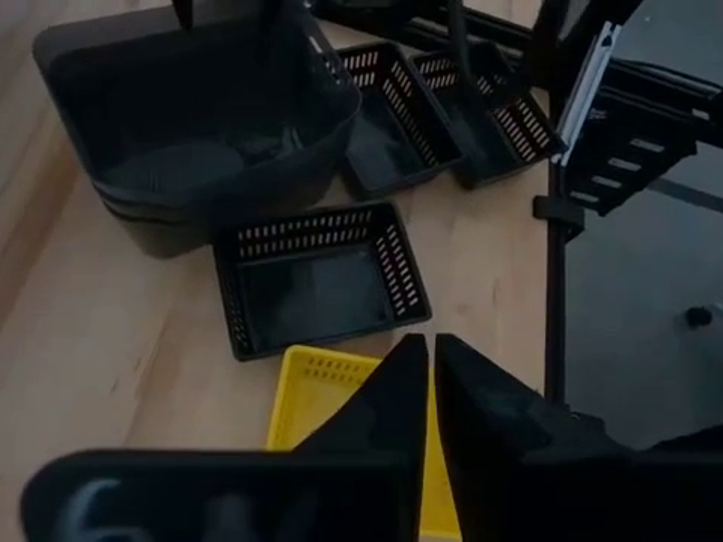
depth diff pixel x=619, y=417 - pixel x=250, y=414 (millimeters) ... 961
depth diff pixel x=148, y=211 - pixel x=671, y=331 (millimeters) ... -1156
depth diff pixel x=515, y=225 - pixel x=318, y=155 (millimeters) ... 127
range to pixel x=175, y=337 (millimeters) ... 402
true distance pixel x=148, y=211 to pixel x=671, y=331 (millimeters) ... 1644
